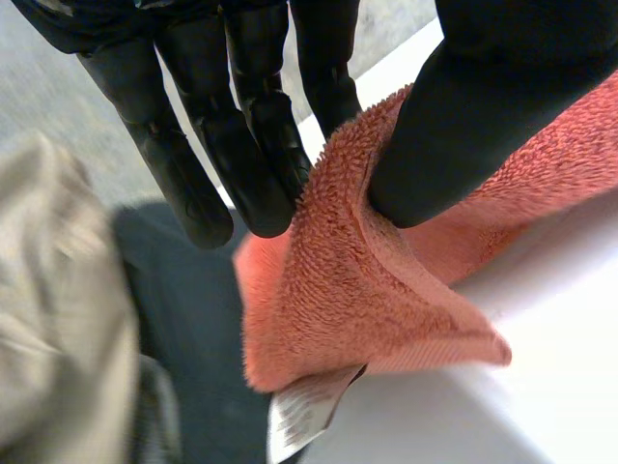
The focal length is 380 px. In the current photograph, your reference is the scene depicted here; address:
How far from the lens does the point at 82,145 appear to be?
57.7 cm

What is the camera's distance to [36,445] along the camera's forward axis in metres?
0.189

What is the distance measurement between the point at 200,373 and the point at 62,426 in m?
0.073

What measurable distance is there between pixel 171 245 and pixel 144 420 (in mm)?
108

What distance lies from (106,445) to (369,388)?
0.148m

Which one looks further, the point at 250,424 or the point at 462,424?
the point at 250,424

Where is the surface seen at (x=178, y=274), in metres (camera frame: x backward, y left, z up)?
(-0.238, 0.083, -0.024)

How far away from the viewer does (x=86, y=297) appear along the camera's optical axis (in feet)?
0.704

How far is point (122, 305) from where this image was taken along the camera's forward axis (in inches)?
9.07

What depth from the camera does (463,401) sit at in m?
0.170

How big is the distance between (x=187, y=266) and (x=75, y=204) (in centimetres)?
8.7

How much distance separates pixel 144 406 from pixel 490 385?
0.651ft

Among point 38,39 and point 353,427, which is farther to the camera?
point 38,39

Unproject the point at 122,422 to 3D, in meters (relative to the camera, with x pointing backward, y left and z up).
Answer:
(-0.213, 0.106, -0.106)

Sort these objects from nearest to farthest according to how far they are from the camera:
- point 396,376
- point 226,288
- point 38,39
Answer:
point 396,376 < point 226,288 < point 38,39

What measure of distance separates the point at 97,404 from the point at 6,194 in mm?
144

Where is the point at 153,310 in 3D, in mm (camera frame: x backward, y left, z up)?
(-245, 102, -49)

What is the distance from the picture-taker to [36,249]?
21.2cm

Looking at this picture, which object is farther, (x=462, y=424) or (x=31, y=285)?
(x=31, y=285)

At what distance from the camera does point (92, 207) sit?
0.258 m

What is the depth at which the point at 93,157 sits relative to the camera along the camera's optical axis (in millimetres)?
588

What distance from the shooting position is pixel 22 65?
522 millimetres

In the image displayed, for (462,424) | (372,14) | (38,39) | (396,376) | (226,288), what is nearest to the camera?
(462,424)
